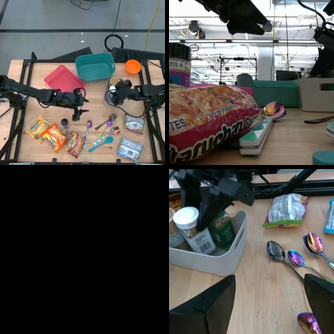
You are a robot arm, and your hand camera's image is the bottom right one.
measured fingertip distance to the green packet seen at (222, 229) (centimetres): 23.0
